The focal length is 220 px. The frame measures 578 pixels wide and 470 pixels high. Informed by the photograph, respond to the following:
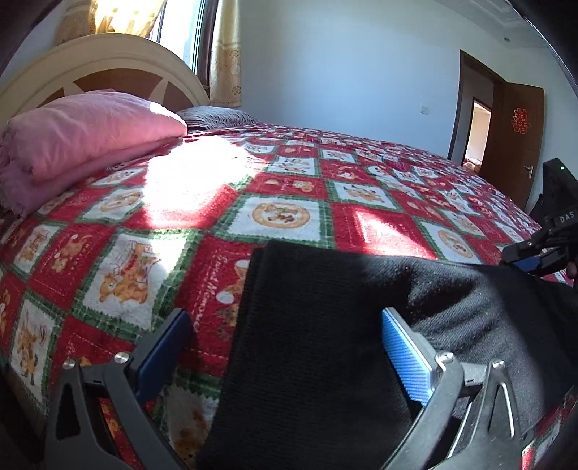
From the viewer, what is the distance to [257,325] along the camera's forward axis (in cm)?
9.2

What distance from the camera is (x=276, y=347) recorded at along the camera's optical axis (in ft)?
0.282

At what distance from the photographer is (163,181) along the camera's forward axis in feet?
0.859

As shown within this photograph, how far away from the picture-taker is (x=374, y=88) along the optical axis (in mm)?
1692

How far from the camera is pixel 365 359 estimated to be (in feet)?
0.280

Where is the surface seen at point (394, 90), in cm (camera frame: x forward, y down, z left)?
(165.6, -163.0, -116.7)

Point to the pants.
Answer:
[482,301]

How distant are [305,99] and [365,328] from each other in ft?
7.718

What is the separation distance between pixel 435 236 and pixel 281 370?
211 millimetres

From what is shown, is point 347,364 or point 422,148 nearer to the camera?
point 347,364

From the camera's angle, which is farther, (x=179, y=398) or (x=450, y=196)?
(x=450, y=196)

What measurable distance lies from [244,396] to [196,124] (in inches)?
42.32

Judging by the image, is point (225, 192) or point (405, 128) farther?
point (405, 128)

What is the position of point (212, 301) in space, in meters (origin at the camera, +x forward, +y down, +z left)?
(0.121, 0.032, 0.040)

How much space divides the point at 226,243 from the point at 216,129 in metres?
0.913

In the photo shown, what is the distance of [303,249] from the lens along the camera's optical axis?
123 millimetres

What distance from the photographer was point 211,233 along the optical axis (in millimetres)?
167

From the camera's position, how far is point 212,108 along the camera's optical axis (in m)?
1.038
